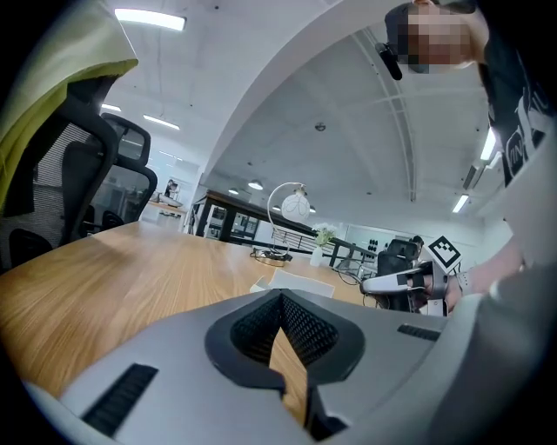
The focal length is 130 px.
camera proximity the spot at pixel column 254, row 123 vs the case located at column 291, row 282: The case located at column 291, row 282
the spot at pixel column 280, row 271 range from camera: 0.35 metres
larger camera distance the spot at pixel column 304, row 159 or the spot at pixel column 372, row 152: The spot at pixel column 304, row 159
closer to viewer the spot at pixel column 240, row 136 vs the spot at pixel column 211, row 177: The spot at pixel column 240, row 136
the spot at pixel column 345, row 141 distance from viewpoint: 2.77 metres
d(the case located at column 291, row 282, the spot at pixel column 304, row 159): 4.35 metres
